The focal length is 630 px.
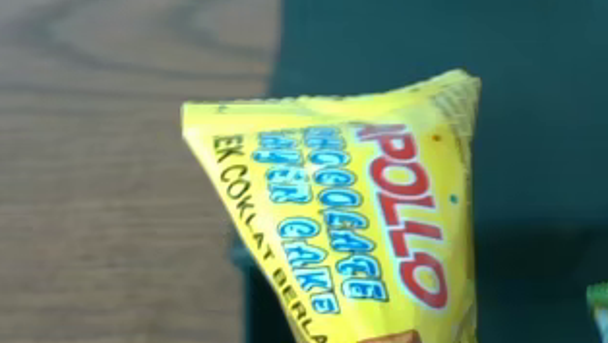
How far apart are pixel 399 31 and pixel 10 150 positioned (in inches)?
8.46

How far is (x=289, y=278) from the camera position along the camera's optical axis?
3.35 inches

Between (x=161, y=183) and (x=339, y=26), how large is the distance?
12.7 cm

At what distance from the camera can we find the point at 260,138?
96 millimetres

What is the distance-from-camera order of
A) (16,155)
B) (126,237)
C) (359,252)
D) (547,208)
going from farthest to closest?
(16,155) → (126,237) → (547,208) → (359,252)

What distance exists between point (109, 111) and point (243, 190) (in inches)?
11.38

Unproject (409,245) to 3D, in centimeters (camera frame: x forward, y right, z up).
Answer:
(8.7, 1.5, -1.0)

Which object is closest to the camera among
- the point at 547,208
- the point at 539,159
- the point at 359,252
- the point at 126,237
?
the point at 359,252

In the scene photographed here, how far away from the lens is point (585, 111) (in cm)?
24.9

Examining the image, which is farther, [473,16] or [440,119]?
[473,16]

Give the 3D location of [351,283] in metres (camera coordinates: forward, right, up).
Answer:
(0.083, 0.006, -0.015)

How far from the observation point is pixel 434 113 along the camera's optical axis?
0.103 metres

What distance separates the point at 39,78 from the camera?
1.249 feet

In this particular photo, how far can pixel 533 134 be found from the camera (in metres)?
0.243

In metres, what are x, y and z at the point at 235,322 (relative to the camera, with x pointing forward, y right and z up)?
(0.294, -0.031, -0.070)

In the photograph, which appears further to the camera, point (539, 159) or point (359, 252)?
point (539, 159)

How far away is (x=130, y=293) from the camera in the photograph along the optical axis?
0.310 metres

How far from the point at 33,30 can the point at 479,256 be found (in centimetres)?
30.0

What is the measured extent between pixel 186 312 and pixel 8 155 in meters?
0.137

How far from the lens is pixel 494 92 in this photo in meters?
0.275

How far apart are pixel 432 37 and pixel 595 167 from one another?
0.134 metres

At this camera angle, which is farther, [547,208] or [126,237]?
[126,237]

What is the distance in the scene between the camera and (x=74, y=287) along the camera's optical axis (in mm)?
318
